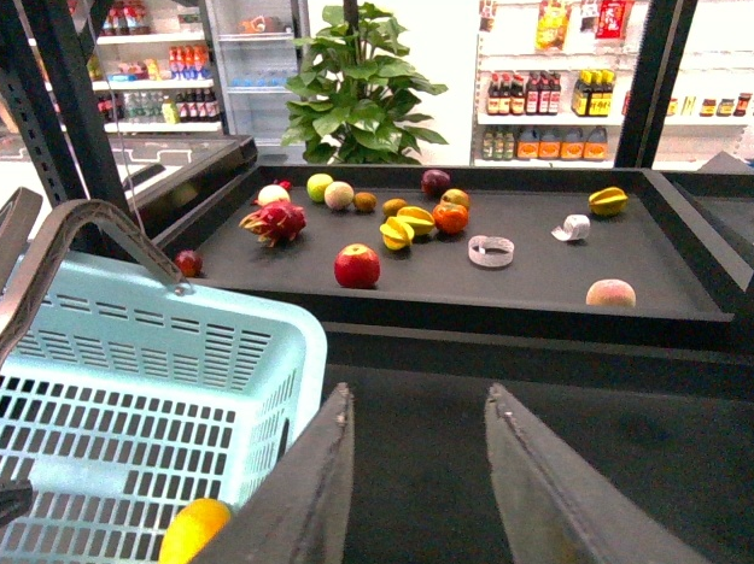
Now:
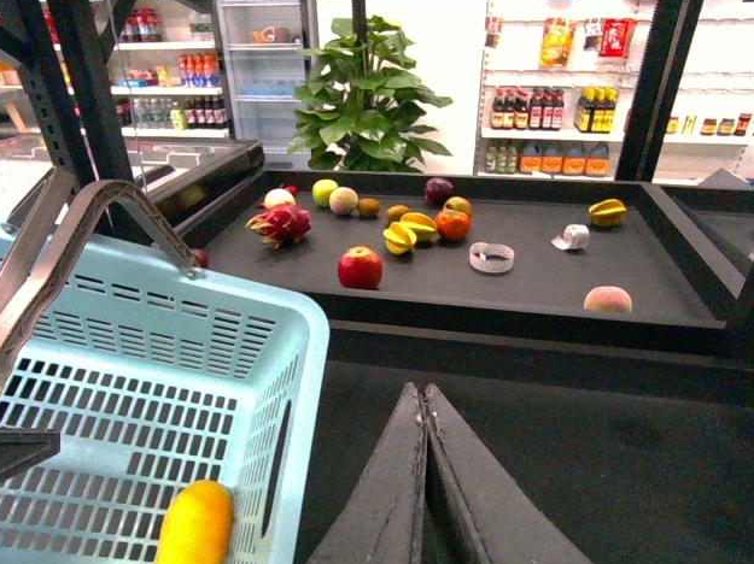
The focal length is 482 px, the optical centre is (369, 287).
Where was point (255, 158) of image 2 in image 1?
[248, 153]
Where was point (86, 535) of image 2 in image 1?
[83, 560]
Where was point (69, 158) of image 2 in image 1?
[52, 163]
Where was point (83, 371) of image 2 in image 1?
[75, 389]
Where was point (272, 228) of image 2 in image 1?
[266, 226]
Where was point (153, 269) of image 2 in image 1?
[138, 287]
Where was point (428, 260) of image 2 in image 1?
[427, 256]
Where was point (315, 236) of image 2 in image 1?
[311, 233]
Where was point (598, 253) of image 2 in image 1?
[600, 244]
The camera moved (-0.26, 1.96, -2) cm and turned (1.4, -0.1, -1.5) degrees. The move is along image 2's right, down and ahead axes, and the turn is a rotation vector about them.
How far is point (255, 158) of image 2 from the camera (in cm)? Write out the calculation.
In image 1: (248, 153)
Lens distortion: small
With the camera's turn undone = (248, 153) rotated by (-1.4, 0.1, 1.5) degrees = (253, 163)
Disparity in y = 163 − 158 = 5 px, too small to triangulate
Estimated depth ≈ 155.8 cm
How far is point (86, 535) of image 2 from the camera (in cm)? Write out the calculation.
In image 1: (83, 560)
Lens distortion: small
With the camera's turn undone = (83, 560) rotated by (-1.4, 0.1, 1.5) degrees = (73, 568)
Disparity in y = 568 − 535 = 33 px
Pixels from centre = 568 − 287 = 281 px
Depth = (focal length × move down − pixels from centre × move ahead) ÷ disparity = (482 × 1.96 − 281 × (-2)) ÷ 33 = (944.72 − (-562)) ÷ 33 = 1506.72 ÷ 33 = 45.7 cm
